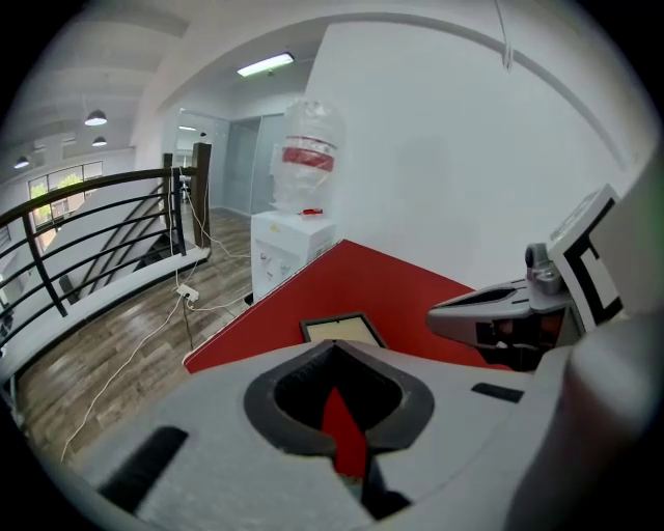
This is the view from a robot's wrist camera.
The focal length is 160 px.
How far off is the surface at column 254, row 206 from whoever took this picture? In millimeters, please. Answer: 3448
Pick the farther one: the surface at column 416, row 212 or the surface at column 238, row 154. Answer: surface at column 238, row 154
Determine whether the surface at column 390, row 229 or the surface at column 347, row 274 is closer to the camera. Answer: surface at column 347, row 274
